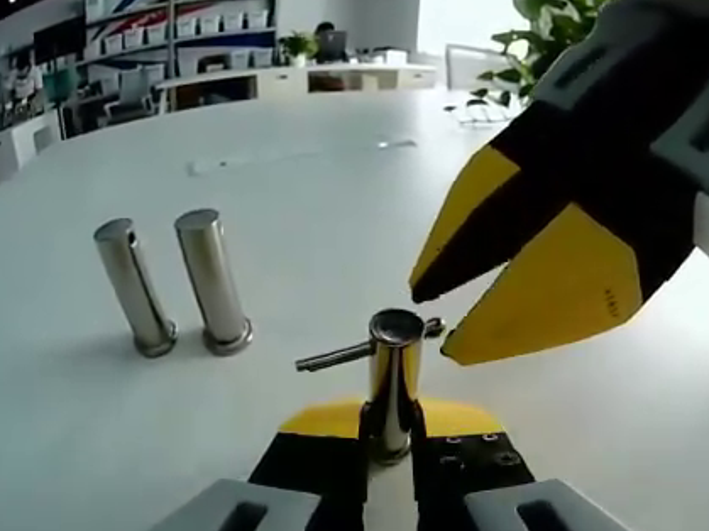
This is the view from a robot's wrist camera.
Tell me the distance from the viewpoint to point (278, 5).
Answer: Looks like 398.8 cm.
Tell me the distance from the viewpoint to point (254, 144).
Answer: Looks like 46.7 cm.
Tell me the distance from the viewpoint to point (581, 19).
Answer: Looks like 48.1 cm.
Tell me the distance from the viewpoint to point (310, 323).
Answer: Looks like 18.1 cm.
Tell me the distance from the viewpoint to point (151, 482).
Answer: Looks like 10.2 cm.
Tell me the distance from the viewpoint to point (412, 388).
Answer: Looks like 9.7 cm.
